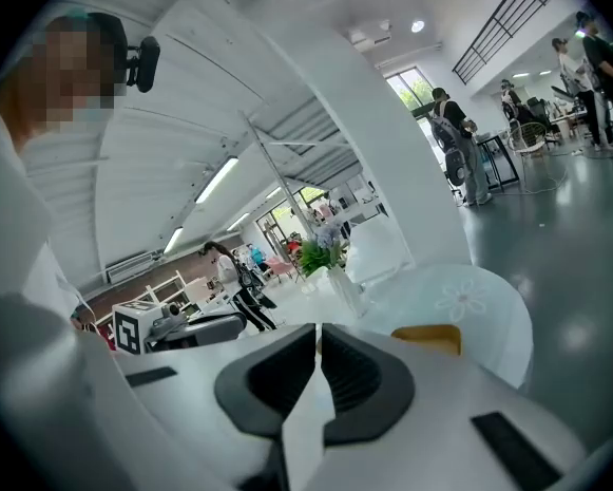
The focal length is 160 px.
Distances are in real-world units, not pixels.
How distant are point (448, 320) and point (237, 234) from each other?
5.39 metres

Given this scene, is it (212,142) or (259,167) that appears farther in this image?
(259,167)

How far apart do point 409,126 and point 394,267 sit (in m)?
0.76

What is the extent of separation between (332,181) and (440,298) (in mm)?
1702

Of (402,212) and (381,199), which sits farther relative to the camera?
(381,199)

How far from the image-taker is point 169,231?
323.7 cm

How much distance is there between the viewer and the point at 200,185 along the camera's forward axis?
2.65 metres

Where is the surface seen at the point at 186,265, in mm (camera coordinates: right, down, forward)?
(-3493, 584, 4056)

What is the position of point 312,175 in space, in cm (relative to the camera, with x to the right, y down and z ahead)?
(4.9, -59.2, 128.6)

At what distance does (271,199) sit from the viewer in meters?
4.49

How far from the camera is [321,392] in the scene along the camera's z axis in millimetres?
341

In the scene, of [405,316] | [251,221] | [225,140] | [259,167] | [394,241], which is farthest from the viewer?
[251,221]

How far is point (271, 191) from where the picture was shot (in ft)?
13.89

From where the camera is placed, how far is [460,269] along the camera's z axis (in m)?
0.40

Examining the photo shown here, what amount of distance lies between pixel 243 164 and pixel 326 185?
1898 millimetres

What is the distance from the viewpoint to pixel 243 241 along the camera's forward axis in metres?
5.01

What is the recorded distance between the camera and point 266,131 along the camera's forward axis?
3.354 ft

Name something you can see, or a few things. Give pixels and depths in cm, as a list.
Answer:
- container (426,338): 29.5 cm
